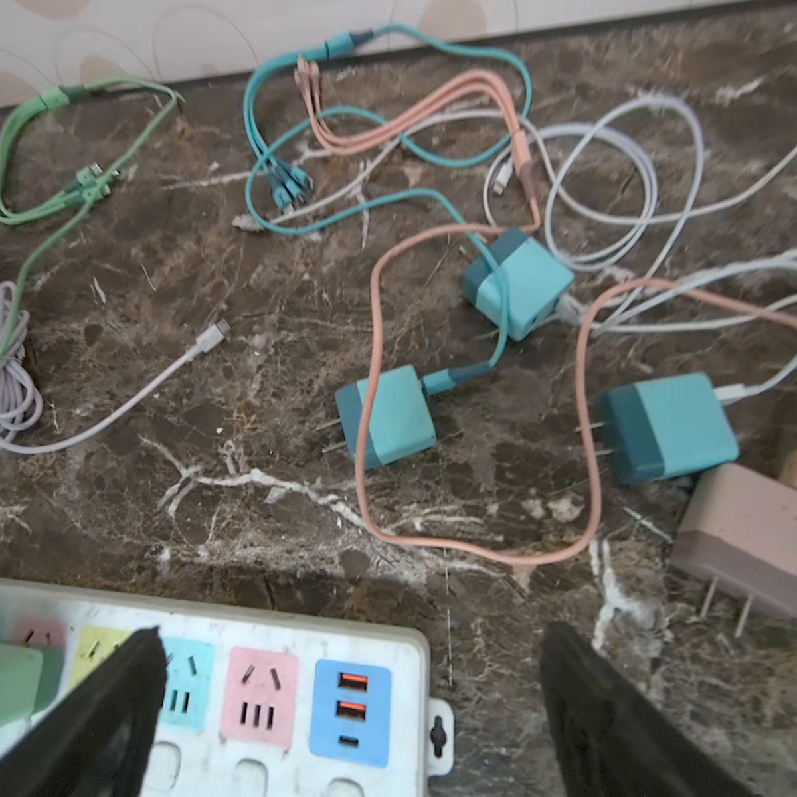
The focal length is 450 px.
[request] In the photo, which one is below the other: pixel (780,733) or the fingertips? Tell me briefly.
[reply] Pixel (780,733) appears below the fingertips in the photo.
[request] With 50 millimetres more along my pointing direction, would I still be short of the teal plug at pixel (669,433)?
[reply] yes
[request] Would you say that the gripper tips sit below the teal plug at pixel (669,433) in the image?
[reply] Yes.
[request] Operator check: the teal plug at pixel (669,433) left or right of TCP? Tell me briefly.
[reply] Relative to my fingers, the teal plug at pixel (669,433) is on my right.
